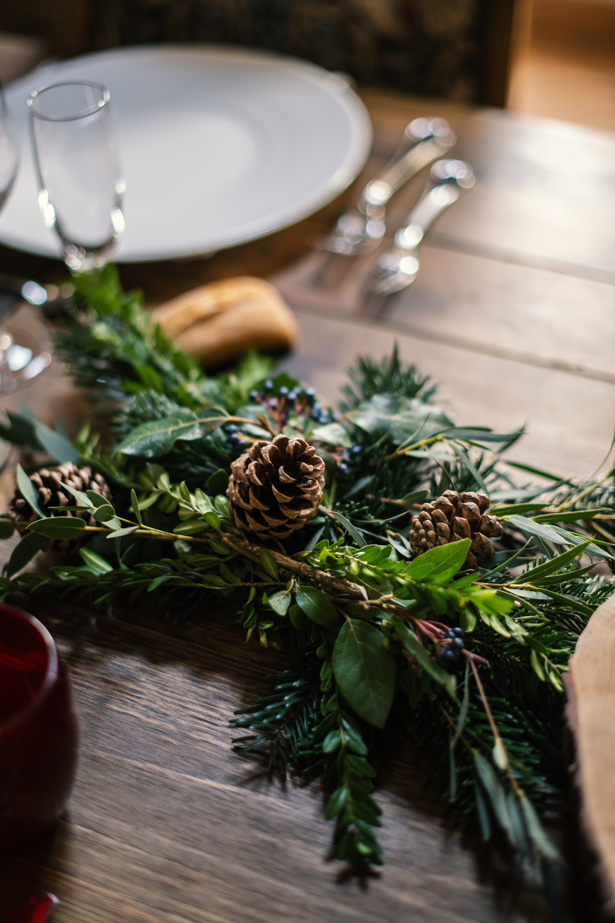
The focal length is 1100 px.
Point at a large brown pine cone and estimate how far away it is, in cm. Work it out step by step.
Position in the image: (58, 499)
Endpoints: (17, 529), (98, 473)
Apparent size = √((98 − 17)² + (529 − 473)²) = 98 px
True size ≈ 4.8 cm
Distance = focal length × true size ÷ apparent size = 1100 × 4.8 ÷ 98 = 53.9 cm
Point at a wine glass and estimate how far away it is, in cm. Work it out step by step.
Position in the image: (77, 170)
Endpoints: (64, 83), (92, 268)
Apparent size = √((92 − 64)² + (268 − 83)²) = 187 px
True size ≈ 10.7 cm
Distance = focal length × true size ÷ apparent size = 1100 × 10.7 ÷ 187 = 62.9 cm
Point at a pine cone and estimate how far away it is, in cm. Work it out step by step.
Position in the image: (276, 486)
Endpoints: (244, 528), (307, 444)
Apparent size = √((307 − 244)² + (528 − 444)²) = 105 px
True size ≈ 4.7 cm
Distance = focal length × true size ÷ apparent size = 1100 × 4.7 ÷ 105 = 49.2 cm
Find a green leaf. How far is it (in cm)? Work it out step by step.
Position in the image: (168, 433)
Endpoints: (118, 449), (224, 416)
Apparent size = √((224 − 118)² + (449 − 416)²) = 111 px
True size ≈ 5.3 cm
Distance = focal length × true size ÷ apparent size = 1100 × 5.3 ÷ 111 = 52.5 cm
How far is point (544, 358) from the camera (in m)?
0.676
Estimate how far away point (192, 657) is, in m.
0.510
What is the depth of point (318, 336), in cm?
70.1
